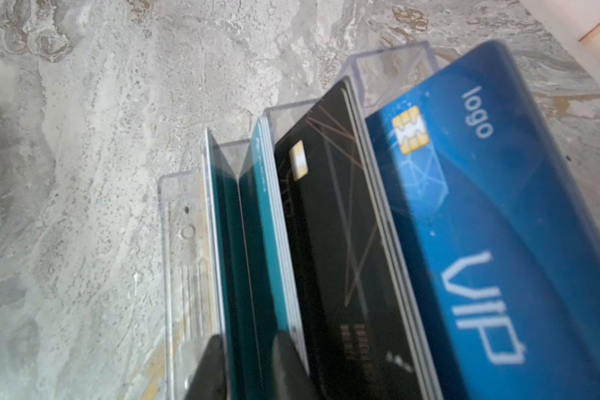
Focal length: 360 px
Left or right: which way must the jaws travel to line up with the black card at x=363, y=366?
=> right
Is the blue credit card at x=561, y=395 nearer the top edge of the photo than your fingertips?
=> no
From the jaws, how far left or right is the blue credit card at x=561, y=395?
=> 5.8 cm to the right
